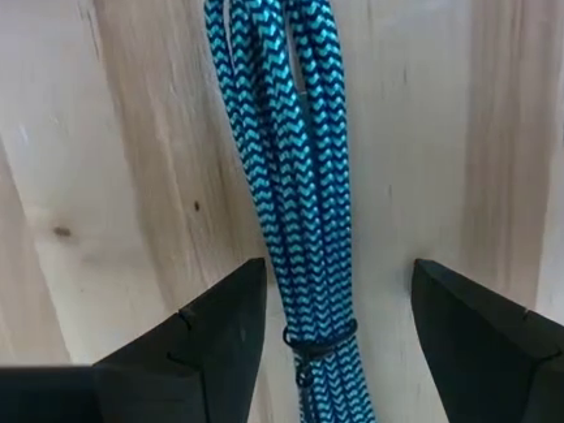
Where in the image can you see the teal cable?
(285,172)

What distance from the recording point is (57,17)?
3.79 inches

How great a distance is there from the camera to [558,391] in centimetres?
5.4

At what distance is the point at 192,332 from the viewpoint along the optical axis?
0.068 m

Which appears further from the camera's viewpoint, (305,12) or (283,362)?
(283,362)

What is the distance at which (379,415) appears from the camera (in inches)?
4.81

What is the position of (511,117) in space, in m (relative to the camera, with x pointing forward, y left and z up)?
(0.089, -0.050, 0.020)

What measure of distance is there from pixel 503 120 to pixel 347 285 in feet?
0.171

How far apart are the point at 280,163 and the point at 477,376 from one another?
5.7 cm

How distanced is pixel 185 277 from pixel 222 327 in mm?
48

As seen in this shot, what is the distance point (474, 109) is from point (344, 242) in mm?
41

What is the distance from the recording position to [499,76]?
0.086m

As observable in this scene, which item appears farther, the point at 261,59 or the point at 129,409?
the point at 261,59

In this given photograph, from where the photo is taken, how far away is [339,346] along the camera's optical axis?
0.353 feet

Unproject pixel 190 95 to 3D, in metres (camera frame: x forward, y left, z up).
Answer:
(0.098, 0.021, 0.026)

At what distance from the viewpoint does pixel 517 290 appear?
0.102 m

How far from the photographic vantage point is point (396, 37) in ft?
0.285

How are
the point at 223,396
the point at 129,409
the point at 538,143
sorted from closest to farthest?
1. the point at 129,409
2. the point at 223,396
3. the point at 538,143
